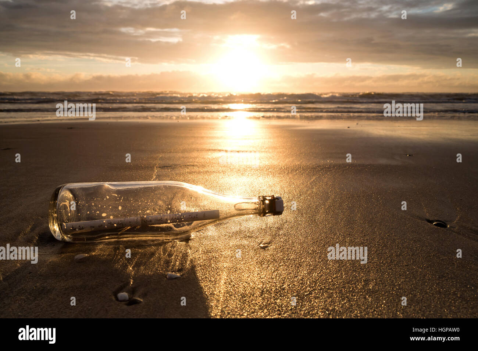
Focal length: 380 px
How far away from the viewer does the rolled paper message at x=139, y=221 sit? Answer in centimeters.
Close to 45.3 centimeters.
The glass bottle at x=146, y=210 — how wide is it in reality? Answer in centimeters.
It measures about 7.1 centimeters.
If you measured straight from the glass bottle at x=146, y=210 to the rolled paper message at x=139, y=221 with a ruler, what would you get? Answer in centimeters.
It's about 4.2 centimeters.
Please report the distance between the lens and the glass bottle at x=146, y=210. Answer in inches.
19.4 inches.
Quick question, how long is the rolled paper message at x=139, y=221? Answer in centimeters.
That's around 18.9 centimeters.
